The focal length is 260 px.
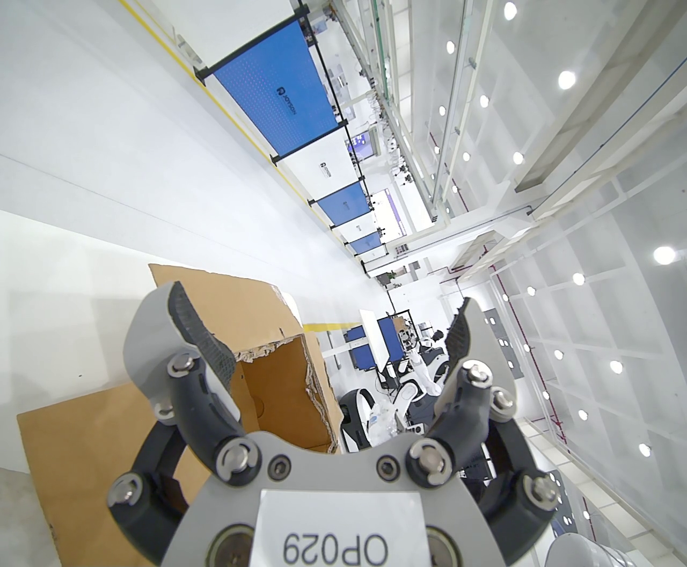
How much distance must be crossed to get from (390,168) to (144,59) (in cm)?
586.4

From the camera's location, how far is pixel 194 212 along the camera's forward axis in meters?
1.630

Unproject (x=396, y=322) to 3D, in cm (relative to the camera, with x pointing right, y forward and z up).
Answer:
(87.3, 355.8, -45.7)

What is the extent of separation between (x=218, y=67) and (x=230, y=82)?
192 millimetres

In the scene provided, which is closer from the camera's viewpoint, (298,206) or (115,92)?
(115,92)

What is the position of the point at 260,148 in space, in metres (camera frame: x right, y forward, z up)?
(-0.988, 3.393, 1.888)

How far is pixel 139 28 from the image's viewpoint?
1705 millimetres

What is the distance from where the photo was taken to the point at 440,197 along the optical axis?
6851mm

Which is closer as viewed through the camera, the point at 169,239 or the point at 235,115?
the point at 169,239

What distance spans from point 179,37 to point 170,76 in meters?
0.567

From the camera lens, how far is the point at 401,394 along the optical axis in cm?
244.8

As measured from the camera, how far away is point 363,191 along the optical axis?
5027 mm

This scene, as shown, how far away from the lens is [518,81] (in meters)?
3.928

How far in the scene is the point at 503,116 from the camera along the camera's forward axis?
4.612 meters

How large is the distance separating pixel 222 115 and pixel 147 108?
4.155ft

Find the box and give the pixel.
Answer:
(279, 364)

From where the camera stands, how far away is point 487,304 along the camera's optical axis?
7.716m

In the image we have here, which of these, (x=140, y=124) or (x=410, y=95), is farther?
(x=410, y=95)
